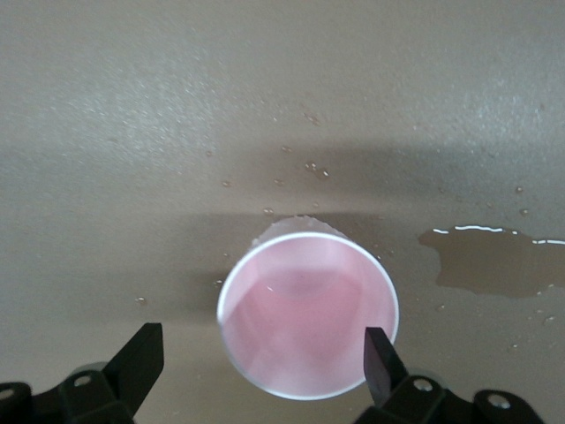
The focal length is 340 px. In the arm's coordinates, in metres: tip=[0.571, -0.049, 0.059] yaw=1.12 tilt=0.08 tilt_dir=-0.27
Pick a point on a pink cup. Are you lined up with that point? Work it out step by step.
Pink cup: at (293, 340)
Spot straight below the gripper: (267, 307)
Error right in the image ≈ 0.016 m
Error up in the image ≈ -0.015 m
Image right, in the arm's axes = (cos(yaw), sin(yaw)) = (cos(1.12), sin(1.12)) = (0.436, 0.900)
Image up, in the arm's axes = (-sin(yaw), cos(yaw)) = (-0.900, 0.436)
Move = error right · image right + error up · image up = 0.016 · (0.436, 0.900) + (-0.015) · (-0.900, 0.436) = (0.020, 0.008) m
Goal = tip + move = (0.571, -0.049) + (0.020, 0.008) = (0.591, -0.041) m
Length of the move = √(0.020² + 0.008²) = 0.022 m
Lined up (within 0.02 m)? 0.022 ≥ 0.02, so no
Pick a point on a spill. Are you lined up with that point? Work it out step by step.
Spill: at (485, 260)
Spot straight below the gripper: (267, 307)
Error right in the image ≈ 0.148 m
Error up in the image ≈ 0.018 m
Image right, in the arm's axes = (cos(yaw), sin(yaw)) = (cos(1.12), sin(1.12)) = (0.436, 0.900)
Image up, in the arm's axes = (-sin(yaw), cos(yaw)) = (-0.900, 0.436)
Move = error right · image right + error up · image up = 0.148 · (0.436, 0.900) + 0.018 · (-0.900, 0.436) = (0.048, 0.141) m
Goal = tip + move = (0.571, -0.049) + (0.048, 0.141) = (0.619, 0.092) m
Length of the move = √(0.048² + 0.141²) = 0.149 m
Lined up (within 0.02 m)? 0.149 ≥ 0.02, so no
